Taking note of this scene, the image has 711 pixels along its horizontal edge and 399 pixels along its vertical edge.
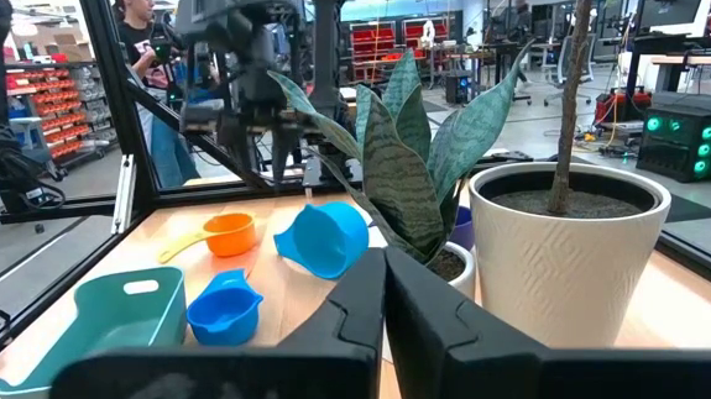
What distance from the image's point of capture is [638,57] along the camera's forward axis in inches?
162.21

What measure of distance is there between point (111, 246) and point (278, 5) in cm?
45.7

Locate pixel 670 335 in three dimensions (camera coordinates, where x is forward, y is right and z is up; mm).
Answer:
(343, 270, -117)

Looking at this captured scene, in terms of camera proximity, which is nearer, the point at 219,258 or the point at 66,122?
the point at 219,258

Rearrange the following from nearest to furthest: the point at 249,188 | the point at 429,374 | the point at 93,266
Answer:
1. the point at 429,374
2. the point at 93,266
3. the point at 249,188

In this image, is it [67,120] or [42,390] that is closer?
[42,390]

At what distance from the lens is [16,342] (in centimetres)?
39.8

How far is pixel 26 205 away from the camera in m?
0.75

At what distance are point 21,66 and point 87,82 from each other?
725mm

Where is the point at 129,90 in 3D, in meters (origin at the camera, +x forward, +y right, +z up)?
(0.726, -0.421, 0.202)

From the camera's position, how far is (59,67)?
4.16 metres

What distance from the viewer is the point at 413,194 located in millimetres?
305

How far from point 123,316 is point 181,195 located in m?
0.43

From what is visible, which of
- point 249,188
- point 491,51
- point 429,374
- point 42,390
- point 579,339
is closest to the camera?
point 429,374

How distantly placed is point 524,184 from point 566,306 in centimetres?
12.5

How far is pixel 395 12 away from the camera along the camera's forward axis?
4.82 m

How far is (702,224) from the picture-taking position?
116.70 inches

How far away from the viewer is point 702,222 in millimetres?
2985

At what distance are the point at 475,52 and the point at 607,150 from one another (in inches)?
75.34

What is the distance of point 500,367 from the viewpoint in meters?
0.05

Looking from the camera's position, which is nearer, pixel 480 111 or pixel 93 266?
pixel 480 111

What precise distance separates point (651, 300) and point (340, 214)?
0.33 meters

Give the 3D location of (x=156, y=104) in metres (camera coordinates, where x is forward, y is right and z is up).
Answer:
(0.720, -0.367, 0.175)
